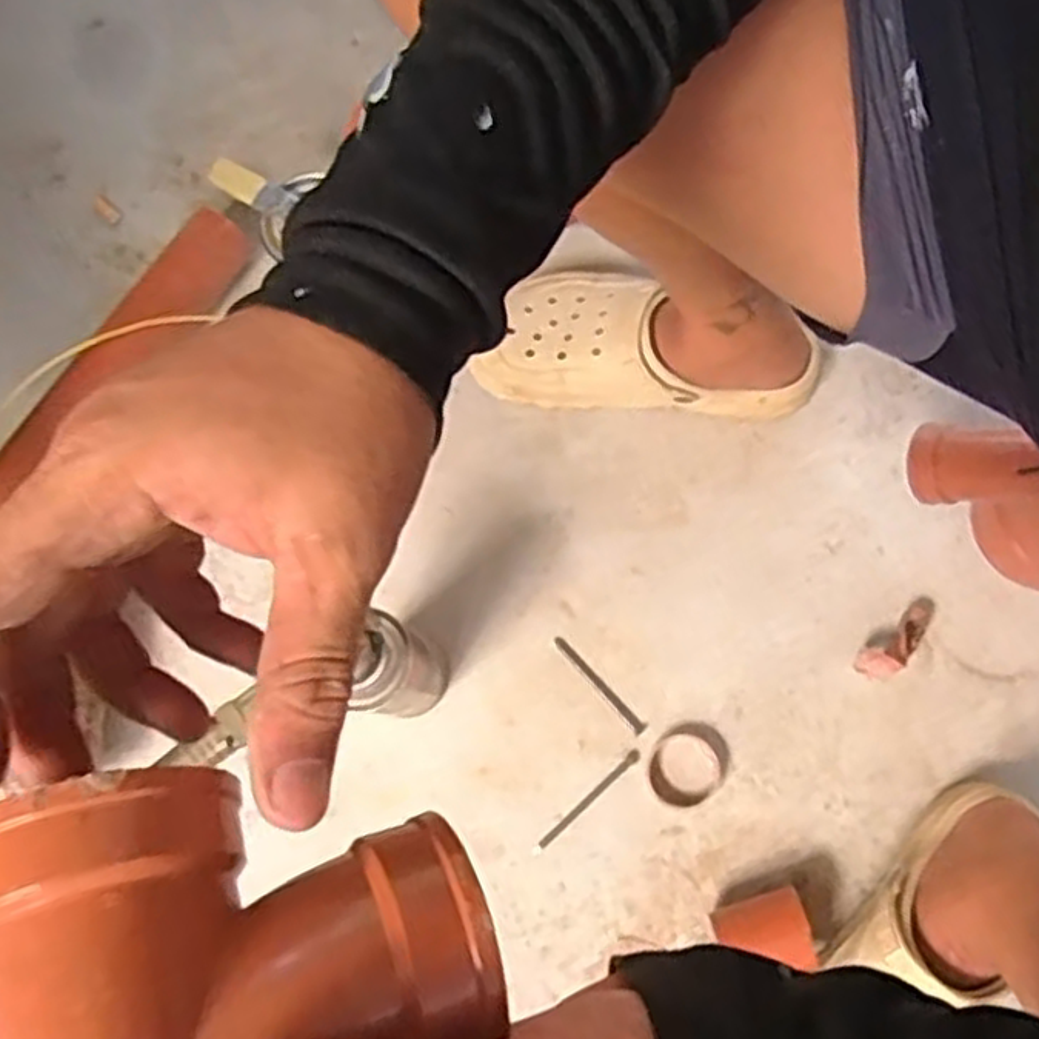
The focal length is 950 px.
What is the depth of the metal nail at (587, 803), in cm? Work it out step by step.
Endpoints: (538, 850), (639, 750)
True size ≈ 11.1 cm
Size in pixels = √((639 - 538)² + (850 - 750)²) = 142 px
Distance from the camera = focal length · true size / size in pixels = 950 · 11.1 / 142 = 74.3 cm
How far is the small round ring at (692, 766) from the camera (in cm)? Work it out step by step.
Endpoints: (688, 722), (687, 808)
True size ≈ 6.7 cm
Size in pixels = √((688 - 687)² + (808 - 722)²) = 86 px
Distance from the camera = focal length · true size / size in pixels = 950 · 6.7 / 86 = 74.0 cm
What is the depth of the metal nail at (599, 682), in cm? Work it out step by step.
Endpoints: (554, 639), (643, 733)
True size ≈ 10.4 cm
Size in pixels = √((643 - 554)² + (733 - 639)²) = 129 px
Distance from the camera = focal length · true size / size in pixels = 950 · 10.4 / 129 = 76.6 cm
